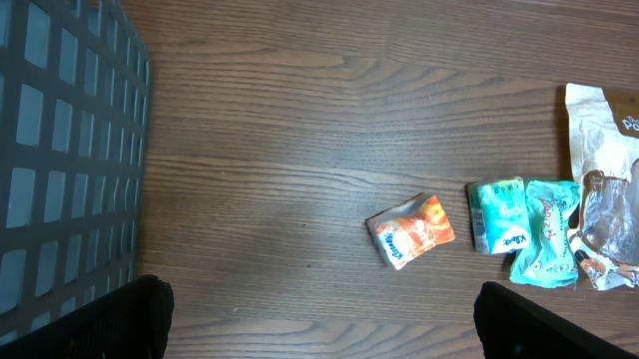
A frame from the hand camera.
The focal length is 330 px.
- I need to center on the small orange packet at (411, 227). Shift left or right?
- Right.
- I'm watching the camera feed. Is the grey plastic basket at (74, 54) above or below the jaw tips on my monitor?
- Above.
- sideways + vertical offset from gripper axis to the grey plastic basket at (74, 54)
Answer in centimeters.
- Left by 13.3cm / up by 5.7cm.
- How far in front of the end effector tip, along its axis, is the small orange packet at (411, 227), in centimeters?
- 19.3cm.
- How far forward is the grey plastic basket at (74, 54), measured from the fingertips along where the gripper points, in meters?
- 0.115m.
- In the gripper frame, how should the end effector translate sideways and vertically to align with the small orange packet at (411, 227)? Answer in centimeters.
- Right by 8.9cm / down by 10.9cm.
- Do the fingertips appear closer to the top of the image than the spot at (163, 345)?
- Yes.
